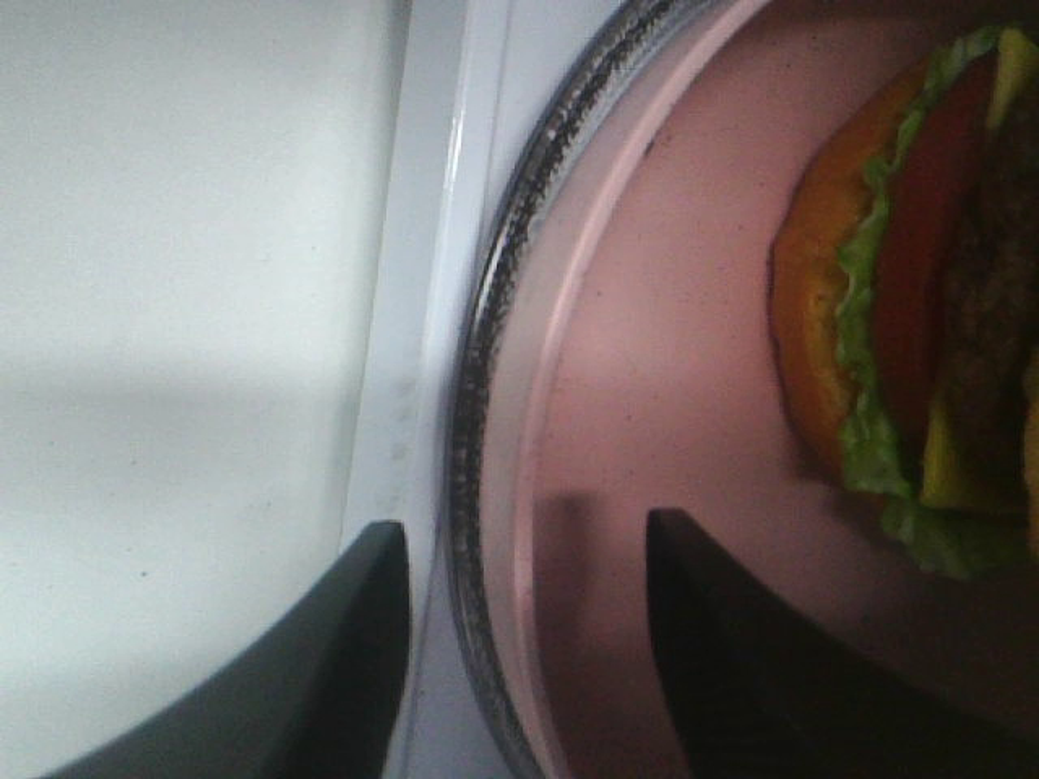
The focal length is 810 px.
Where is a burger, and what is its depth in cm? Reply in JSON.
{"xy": [903, 315], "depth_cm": 14.8}
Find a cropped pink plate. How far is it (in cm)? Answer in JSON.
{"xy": [637, 401], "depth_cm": 16.5}
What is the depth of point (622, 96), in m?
0.14
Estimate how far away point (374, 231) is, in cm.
19.4
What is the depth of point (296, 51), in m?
0.18
